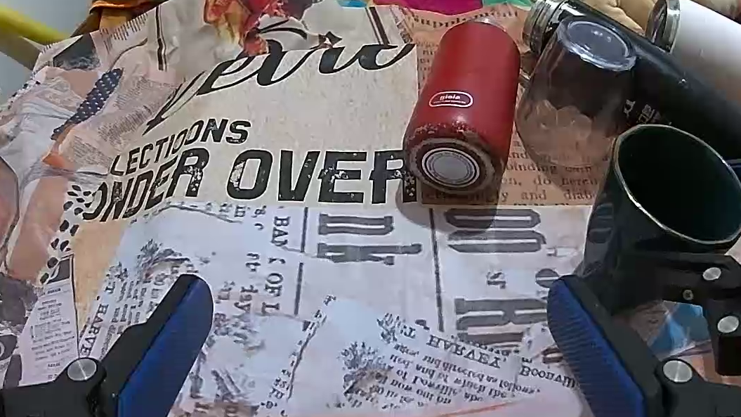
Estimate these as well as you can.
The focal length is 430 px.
the red bottle how wide -> 5.4 cm.
What is the distance between the camera and the small black cup? -> 18.8 cm.
